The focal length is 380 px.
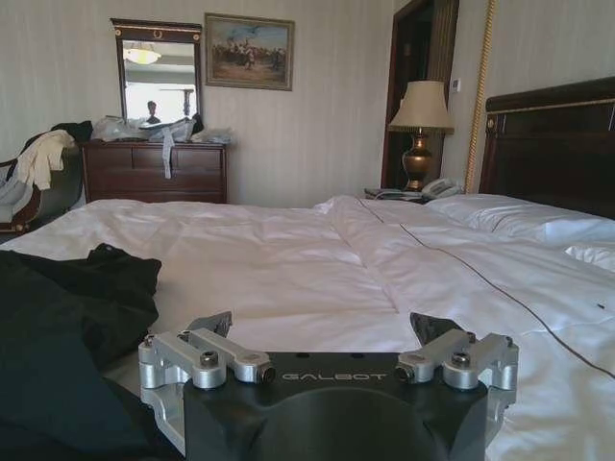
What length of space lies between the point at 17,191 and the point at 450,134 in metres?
3.234

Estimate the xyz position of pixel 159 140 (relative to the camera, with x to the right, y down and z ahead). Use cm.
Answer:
(-118.8, -76.8, 311.6)

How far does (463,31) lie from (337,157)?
1.672 meters

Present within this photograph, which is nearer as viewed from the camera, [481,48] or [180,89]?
[481,48]

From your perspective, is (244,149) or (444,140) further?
(244,149)

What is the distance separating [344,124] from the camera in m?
3.785

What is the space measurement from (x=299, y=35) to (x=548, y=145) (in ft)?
8.503

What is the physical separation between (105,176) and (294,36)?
2.117 metres

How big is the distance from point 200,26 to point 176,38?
24.1cm

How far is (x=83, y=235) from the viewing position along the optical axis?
1213mm

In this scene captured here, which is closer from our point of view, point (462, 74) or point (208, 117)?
point (462, 74)

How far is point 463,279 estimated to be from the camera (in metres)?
0.760

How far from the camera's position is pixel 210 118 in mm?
3580

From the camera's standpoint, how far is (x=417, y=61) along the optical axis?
11.751 ft

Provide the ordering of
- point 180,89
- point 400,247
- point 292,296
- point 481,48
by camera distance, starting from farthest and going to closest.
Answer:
point 180,89
point 481,48
point 400,247
point 292,296

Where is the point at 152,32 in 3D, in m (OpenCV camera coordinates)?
(-1.323, -1.767, 3.276)

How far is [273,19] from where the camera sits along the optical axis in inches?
135.47

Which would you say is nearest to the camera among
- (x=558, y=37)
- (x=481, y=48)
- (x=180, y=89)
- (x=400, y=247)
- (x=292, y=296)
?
(x=292, y=296)

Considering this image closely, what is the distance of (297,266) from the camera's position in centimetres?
97.0

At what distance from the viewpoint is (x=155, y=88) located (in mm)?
3392

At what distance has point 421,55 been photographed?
11.689ft

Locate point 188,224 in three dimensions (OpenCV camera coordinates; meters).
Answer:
(-0.430, -0.033, 1.418)

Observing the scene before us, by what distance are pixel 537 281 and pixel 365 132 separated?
10.816ft
